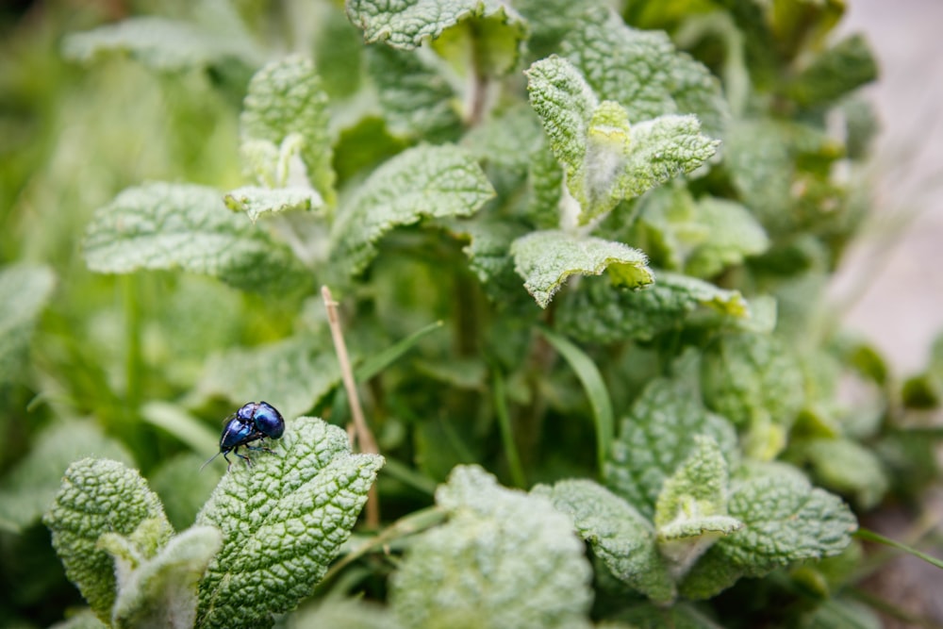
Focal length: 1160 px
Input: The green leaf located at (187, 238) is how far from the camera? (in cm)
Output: approximately 15.2 cm
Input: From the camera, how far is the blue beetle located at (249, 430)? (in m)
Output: approximately 0.137 m
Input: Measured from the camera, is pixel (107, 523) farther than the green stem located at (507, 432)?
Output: no
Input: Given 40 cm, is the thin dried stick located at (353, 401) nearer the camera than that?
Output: yes
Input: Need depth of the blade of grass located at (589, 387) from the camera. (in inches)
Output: approximately 6.1 in
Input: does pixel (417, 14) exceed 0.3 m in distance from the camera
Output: no
